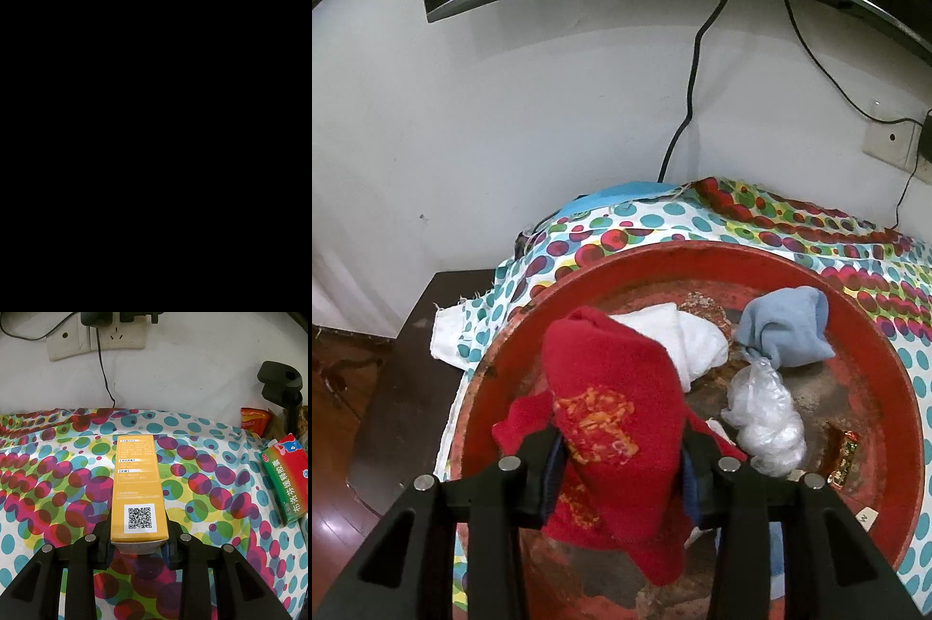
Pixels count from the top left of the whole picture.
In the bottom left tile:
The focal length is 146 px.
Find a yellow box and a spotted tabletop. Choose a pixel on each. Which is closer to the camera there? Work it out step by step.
Yellow box: pixel (138, 487), depth ≈ 8.9 cm
Spotted tabletop: pixel (19, 501), depth ≈ 13.2 cm
Depths: 8.9 < 13.2
Answer: yellow box
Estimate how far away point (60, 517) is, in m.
0.124
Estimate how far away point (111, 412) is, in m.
0.235
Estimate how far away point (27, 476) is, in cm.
15.5
